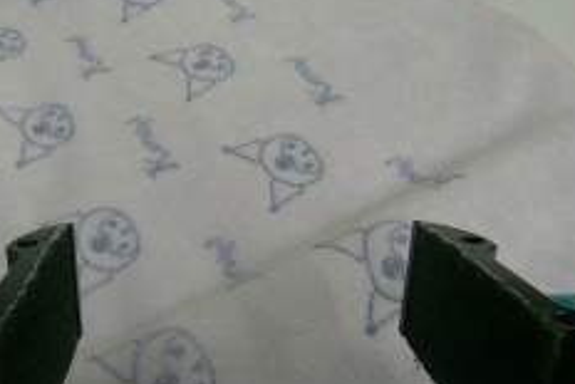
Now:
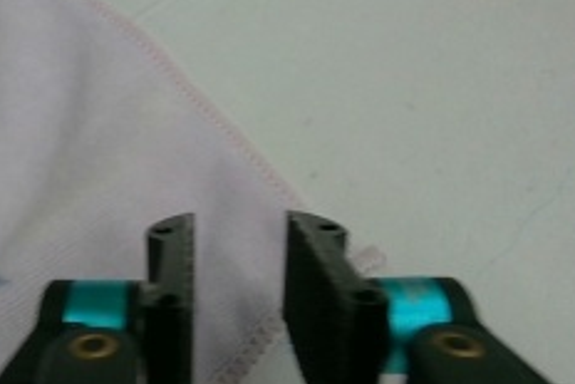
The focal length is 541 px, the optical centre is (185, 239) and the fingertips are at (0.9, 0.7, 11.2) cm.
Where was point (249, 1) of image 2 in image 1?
out of view
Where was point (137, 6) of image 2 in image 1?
out of view
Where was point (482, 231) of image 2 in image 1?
out of view
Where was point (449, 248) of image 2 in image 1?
out of view
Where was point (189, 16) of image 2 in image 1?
[548, 8]
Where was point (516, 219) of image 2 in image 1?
out of view
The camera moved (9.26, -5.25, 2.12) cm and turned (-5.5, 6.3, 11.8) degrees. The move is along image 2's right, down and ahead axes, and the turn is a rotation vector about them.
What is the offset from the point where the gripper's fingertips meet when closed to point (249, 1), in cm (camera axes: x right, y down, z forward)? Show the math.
Match in image 1: out of view, so can't triangulate
Depth ~ 18.1 cm
Right of the camera = (x - centre x) * depth / focal length = (249 - 185) * 18.1 / 541 = 2.1 cm
Down from the camera = (y - centre y) * depth / focal length = (1 - 239) * 18.1 / 541 = -8.0 cm
Offset = (right, down, depth) - fingertips = (2.1, -8.0, 18.1) - (0.9, 0.7, 11.2) = (1.2, -8.7, 6.9) cm
Between the fingers? no
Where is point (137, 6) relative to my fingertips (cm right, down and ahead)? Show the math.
Match in image 1: out of view, so can't triangulate
Depth ~ 18.2 cm
Right of the camera = (x - centre x) * depth / focal length = (137 - 185) * 18.2 / 541 = -1.6 cm
Down from the camera = (y - centre y) * depth / focal length = (6 - 239) * 18.2 / 541 = -7.8 cm
Offset = (right, down, depth) - fingertips = (-1.6, -7.8, 18.2) - (0.9, 0.7, 11.2) = (-2.5, -8.5, 7.0) cm
Between the fingers? no
